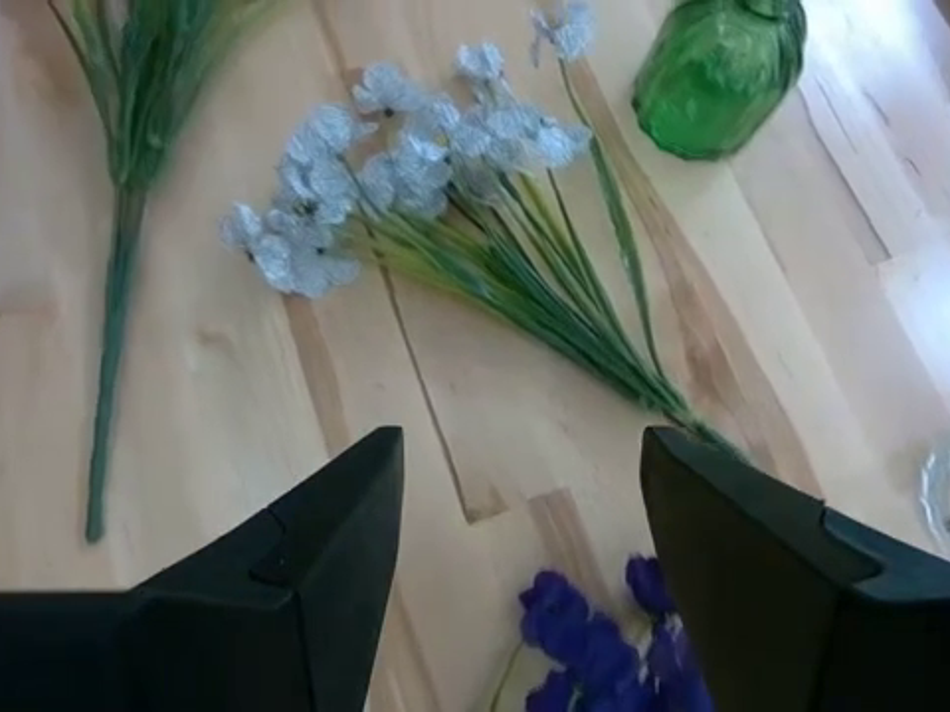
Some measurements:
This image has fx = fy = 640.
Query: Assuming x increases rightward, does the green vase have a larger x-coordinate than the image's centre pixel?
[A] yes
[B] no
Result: [A] yes
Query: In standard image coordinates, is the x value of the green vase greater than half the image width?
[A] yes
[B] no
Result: [A] yes
